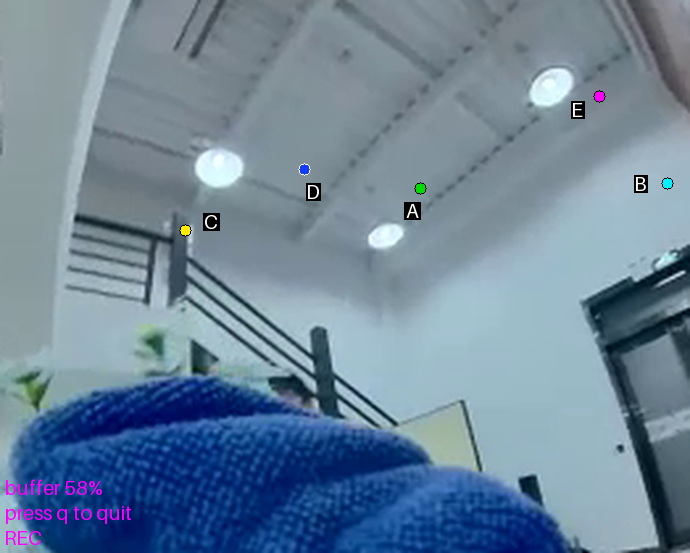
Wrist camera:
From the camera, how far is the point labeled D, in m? roughly 5.99 m
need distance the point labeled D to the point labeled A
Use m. roughly 1.94 m
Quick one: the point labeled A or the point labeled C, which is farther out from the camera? the point labeled A
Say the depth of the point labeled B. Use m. roughly 4.16 m
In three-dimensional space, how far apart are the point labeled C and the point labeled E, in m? roughly 5.64 m
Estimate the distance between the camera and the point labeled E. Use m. roughly 4.99 m
